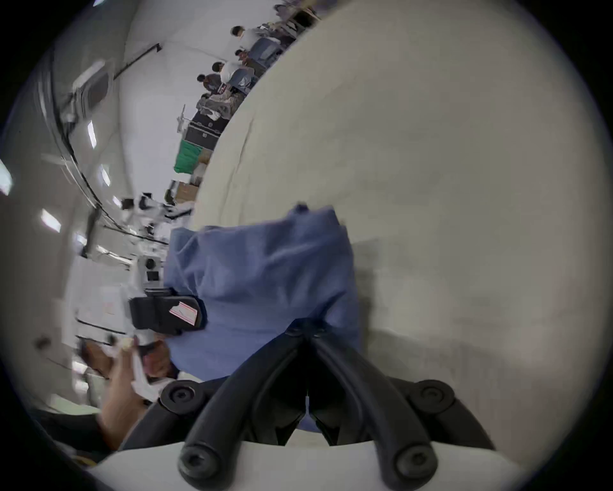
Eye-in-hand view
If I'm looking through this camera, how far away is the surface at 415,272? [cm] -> 10.4 centimetres.
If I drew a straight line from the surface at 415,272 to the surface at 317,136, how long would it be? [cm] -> 19.8 centimetres.
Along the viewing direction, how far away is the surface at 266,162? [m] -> 0.293 metres.
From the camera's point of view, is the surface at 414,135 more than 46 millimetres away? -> Yes.
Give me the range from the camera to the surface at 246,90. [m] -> 2.588 metres.
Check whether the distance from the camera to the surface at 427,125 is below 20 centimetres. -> Yes.
